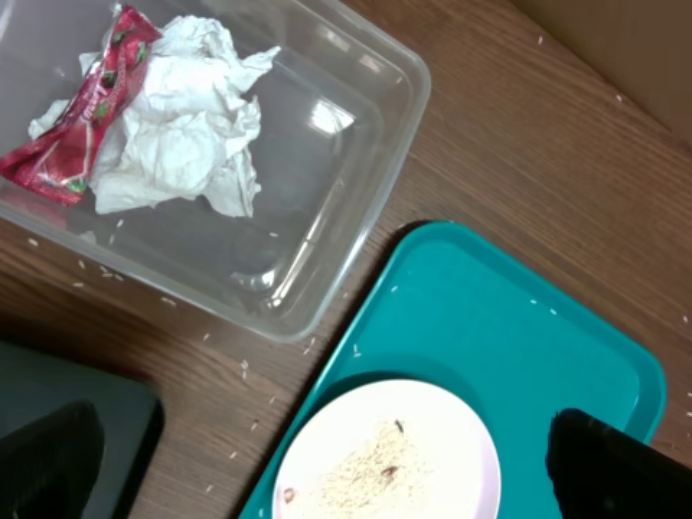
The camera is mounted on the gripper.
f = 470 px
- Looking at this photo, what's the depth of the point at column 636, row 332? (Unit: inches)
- About 17.8 inches.
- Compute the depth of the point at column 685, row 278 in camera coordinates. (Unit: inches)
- About 18.3 inches.
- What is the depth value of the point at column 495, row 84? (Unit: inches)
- About 16.0 inches.
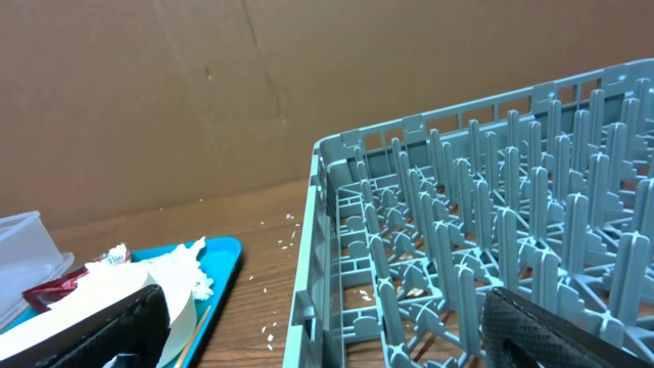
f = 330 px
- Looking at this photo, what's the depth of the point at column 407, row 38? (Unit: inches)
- About 20.8 inches.
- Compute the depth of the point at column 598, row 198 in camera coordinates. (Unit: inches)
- About 12.1 inches.
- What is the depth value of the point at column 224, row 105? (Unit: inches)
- About 23.7 inches.
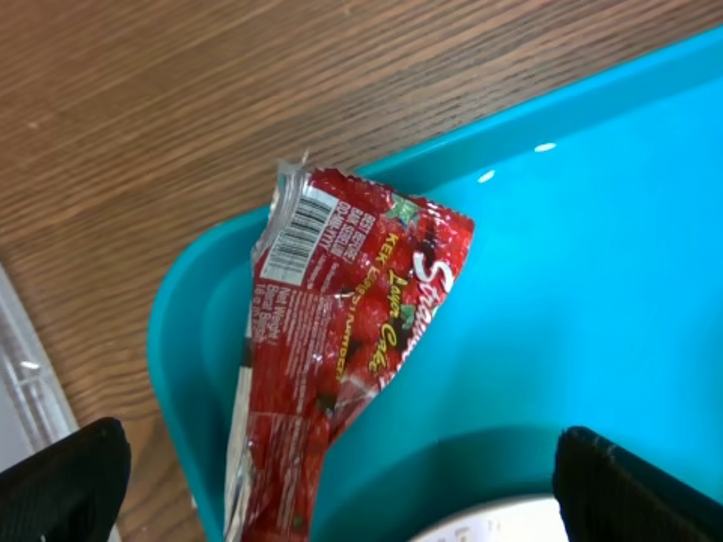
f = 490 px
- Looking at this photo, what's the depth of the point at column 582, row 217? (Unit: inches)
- About 7.0 inches.
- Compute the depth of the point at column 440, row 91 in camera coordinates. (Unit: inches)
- About 7.2 inches.
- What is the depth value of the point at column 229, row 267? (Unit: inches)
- About 7.3 inches.
